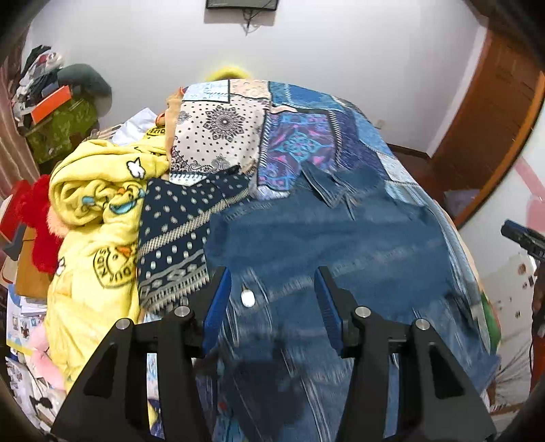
[request] Guess how far point (x=149, y=378) is from the lens.
[reply] 7.8 inches
[request] Farther one, point (x=306, y=311) or point (x=433, y=148)?
[reply] point (x=433, y=148)
[request] is point (x=253, y=368) further away than 20 inches from cam
[reply] nope
